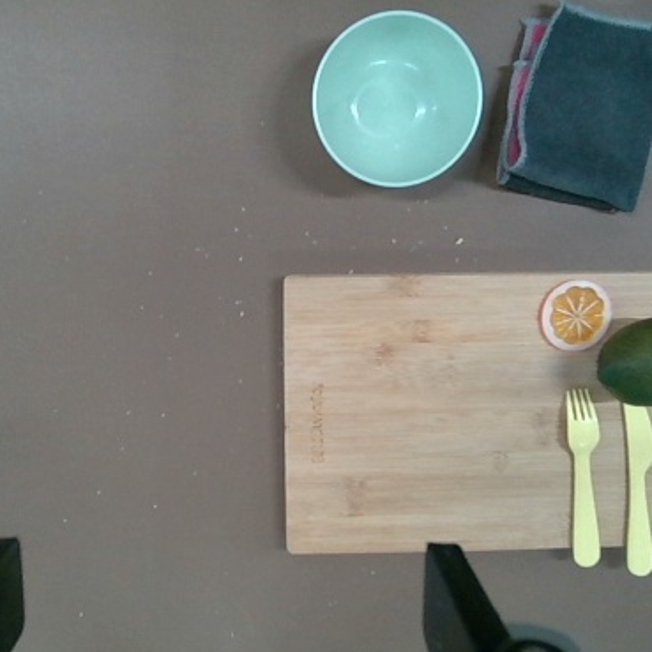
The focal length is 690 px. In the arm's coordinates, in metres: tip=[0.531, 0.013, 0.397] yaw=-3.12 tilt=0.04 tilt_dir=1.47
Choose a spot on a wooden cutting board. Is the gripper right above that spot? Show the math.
Wooden cutting board: at (483, 414)
Spot straight below the gripper: (258, 309)
Error right in the image ≈ 0.182 m
Error up in the image ≈ -0.088 m
Image right, in the arm's axes = (cos(yaw), sin(yaw)) = (cos(-3.12), sin(-3.12)) = (-1.000, -0.022)
Image up, in the arm's axes = (-sin(yaw), cos(yaw)) = (0.022, -1.000)
Move = error right × image right + error up × image up = 0.182 × (-1.000, -0.022) + (-0.088) × (0.022, -1.000) = (-0.184, 0.084) m
Target = tip + move = (0.531, 0.013) + (-0.184, 0.084) = (0.347, 0.097) m
Distance to move = √((-0.184)² + 0.084²) = 0.202 m
Lined up (within 0.02 m)? 0.202 ≥ 0.02, so no
